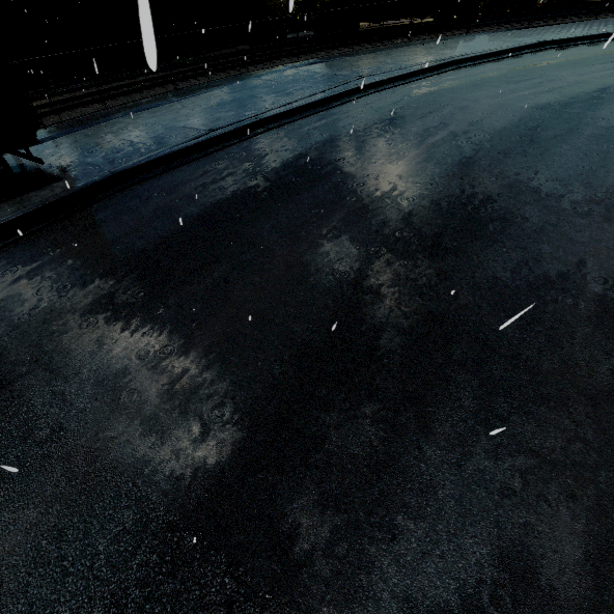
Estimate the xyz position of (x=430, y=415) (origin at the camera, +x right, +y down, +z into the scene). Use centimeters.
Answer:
(116, 102, 316)

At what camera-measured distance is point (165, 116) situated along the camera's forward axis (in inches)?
467

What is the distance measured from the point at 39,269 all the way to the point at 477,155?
357 inches

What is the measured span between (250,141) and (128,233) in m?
5.23

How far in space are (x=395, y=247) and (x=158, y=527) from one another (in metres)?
4.53

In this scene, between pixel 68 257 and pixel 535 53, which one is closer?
pixel 68 257

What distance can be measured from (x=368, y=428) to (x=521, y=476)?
4.05ft

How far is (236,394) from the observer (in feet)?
11.4

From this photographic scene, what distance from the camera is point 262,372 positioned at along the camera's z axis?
12.0 feet

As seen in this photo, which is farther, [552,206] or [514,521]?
[552,206]

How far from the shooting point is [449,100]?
11.1 meters

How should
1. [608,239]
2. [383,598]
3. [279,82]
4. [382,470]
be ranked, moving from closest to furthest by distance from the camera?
1. [383,598]
2. [382,470]
3. [608,239]
4. [279,82]

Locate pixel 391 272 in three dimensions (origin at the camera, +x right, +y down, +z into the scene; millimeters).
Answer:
(1198, -497, 4768)

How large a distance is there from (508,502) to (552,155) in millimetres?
7566

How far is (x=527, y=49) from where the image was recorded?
53.2ft

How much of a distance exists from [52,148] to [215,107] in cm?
558

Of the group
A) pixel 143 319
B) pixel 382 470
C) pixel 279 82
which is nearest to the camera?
pixel 382 470

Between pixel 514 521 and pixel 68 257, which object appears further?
pixel 68 257

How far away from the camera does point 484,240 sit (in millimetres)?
5156

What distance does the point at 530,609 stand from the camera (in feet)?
7.10

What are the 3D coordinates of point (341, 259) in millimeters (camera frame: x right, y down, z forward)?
(523, -721, 5080)

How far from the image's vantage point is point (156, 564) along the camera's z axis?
2447 mm

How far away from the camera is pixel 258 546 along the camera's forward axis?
249 centimetres
